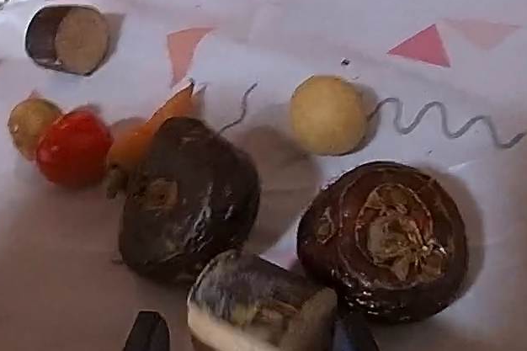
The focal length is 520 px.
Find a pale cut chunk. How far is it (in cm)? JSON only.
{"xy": [257, 330], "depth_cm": 10.5}
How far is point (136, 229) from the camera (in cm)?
14.7
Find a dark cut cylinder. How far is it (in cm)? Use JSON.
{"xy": [69, 39], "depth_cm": 22.8}
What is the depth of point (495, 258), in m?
0.13
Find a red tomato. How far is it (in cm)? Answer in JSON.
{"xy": [73, 149], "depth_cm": 18.2}
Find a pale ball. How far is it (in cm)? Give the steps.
Position in the image: (328, 115)
Edge pixels: (289, 115), (375, 115)
Apparent size = 375 - 289 = 86 px
Physical size ≈ 2.8 cm
Distance = focal length × physical size / apparent size = 520 × 2.8 / 86 = 16.9 cm
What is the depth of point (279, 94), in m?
0.20
